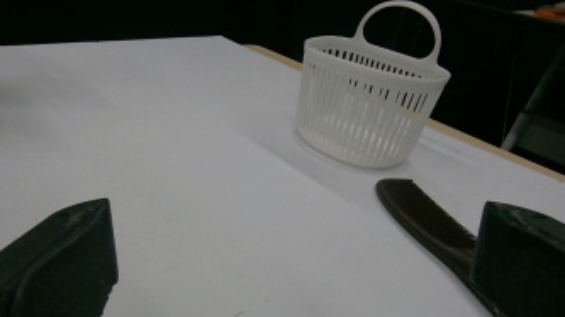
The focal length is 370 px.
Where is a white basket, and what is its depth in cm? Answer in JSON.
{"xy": [372, 88], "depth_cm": 31.2}
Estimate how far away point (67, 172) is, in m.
0.292
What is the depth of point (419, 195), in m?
0.320
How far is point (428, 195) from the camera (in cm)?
32.4
